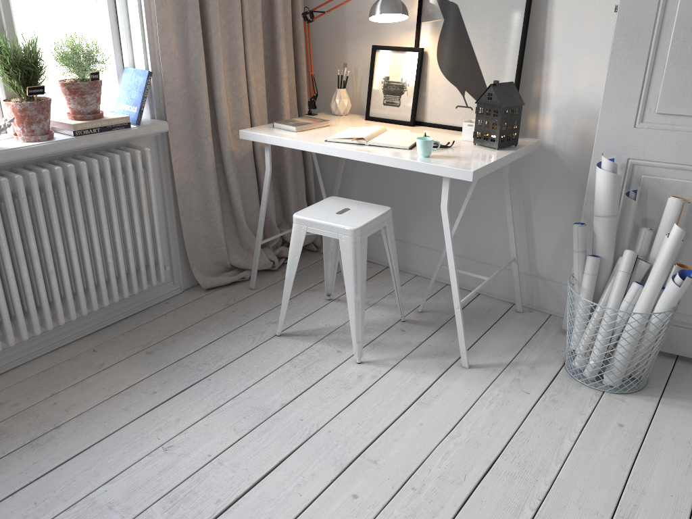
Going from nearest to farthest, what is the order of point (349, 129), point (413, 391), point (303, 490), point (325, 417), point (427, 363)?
point (303, 490) < point (325, 417) < point (413, 391) < point (427, 363) < point (349, 129)

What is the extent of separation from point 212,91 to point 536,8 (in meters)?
1.38

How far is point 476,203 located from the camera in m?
2.77

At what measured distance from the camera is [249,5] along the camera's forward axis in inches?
106

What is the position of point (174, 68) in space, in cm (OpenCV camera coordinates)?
(-71, -78, 246)

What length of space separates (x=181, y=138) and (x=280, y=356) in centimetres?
104

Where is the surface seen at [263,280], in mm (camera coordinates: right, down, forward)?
(-416, 114, 3008)

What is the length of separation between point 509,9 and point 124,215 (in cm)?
173

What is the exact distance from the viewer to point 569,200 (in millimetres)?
2510

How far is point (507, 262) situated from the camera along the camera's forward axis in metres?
2.61

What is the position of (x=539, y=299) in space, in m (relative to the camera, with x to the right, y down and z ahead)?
(0.88, 0.19, 2.73)

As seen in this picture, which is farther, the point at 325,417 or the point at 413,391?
the point at 413,391

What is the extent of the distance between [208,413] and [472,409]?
0.90 metres

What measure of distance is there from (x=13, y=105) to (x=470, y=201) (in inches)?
74.0

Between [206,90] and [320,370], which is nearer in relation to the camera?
[320,370]

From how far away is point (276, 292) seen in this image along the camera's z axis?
289 cm

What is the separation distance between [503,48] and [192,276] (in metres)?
1.74

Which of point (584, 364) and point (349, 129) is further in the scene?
point (349, 129)

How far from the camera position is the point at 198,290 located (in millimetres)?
2889

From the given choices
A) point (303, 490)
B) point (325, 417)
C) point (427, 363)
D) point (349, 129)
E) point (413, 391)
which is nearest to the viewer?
point (303, 490)

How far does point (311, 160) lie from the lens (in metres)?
3.15

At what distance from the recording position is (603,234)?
7.18 feet

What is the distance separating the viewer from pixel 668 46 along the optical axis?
2.03 metres
